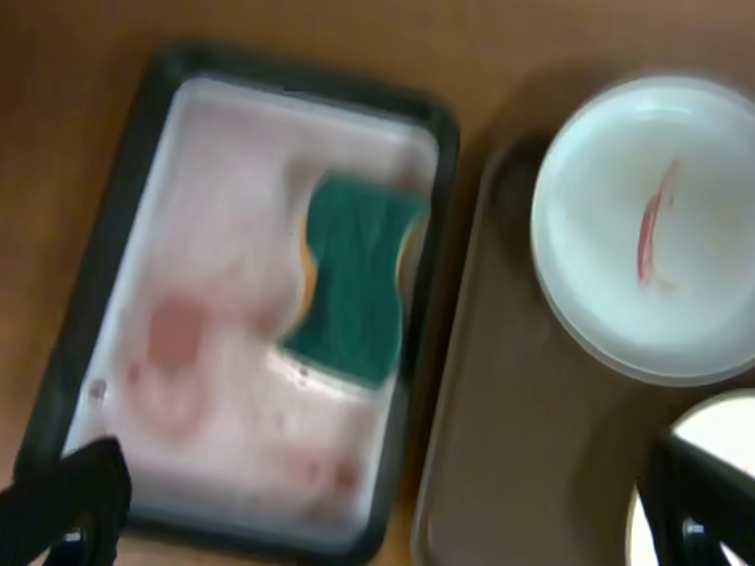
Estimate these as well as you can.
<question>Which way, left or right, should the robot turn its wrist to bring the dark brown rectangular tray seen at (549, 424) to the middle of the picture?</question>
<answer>Right.</answer>
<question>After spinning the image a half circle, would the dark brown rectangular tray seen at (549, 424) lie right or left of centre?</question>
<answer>Left.</answer>
